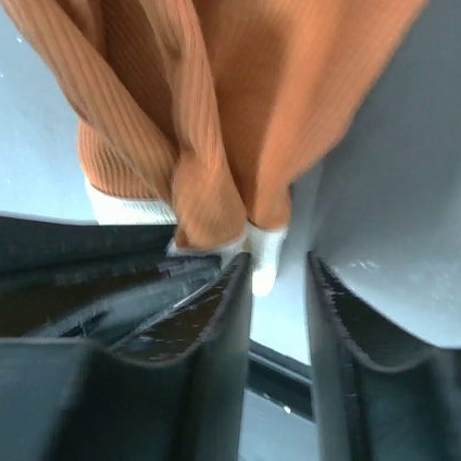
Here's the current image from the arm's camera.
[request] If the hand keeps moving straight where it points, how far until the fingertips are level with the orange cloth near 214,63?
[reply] The orange cloth near 214,63 is 0.7 inches ahead.
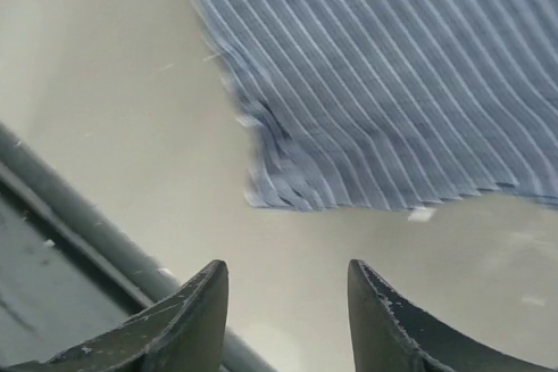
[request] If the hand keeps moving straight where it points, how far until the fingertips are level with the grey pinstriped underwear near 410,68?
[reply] The grey pinstriped underwear near 410,68 is 3.2 inches ahead.
